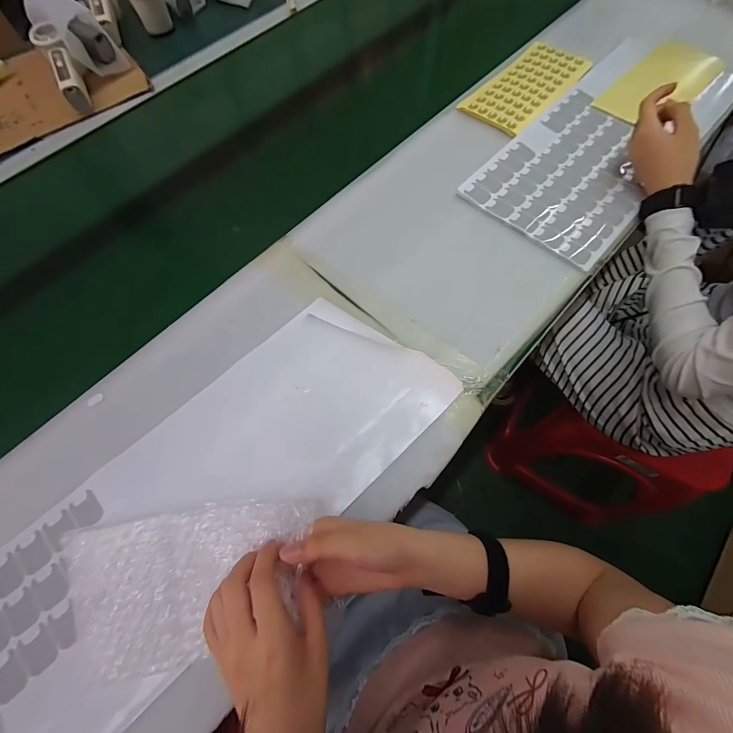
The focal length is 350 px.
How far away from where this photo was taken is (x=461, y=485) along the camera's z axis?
3.409 feet

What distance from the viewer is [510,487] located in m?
1.03

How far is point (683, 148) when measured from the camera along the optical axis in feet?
1.31

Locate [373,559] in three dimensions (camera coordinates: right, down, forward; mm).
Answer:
(5, 142, 256)

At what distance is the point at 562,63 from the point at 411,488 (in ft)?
2.31

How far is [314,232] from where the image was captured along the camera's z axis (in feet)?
1.51

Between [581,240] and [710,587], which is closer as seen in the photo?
[581,240]

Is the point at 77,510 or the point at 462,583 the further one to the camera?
the point at 77,510

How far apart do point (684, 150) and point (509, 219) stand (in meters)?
0.20

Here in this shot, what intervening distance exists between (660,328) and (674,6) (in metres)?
0.67

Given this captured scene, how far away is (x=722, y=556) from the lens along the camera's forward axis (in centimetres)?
91.1

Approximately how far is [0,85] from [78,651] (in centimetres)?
90.6

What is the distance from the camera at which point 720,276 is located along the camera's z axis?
517 millimetres

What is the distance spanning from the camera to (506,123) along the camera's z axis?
0.52 metres

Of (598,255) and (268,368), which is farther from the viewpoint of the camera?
(598,255)

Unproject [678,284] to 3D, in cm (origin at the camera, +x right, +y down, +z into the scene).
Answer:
(37.0, -9.7, 41.3)

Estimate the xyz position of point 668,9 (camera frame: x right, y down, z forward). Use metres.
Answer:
(0.548, -0.647, 0.631)

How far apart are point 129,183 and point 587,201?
2.543 ft

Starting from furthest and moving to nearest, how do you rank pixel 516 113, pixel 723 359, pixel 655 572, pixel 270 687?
pixel 655 572, pixel 516 113, pixel 723 359, pixel 270 687

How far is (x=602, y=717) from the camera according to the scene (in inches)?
6.22

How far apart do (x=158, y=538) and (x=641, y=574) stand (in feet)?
3.83

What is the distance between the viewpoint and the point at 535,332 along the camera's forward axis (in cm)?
39.6

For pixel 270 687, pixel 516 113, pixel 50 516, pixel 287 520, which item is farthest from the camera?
pixel 516 113
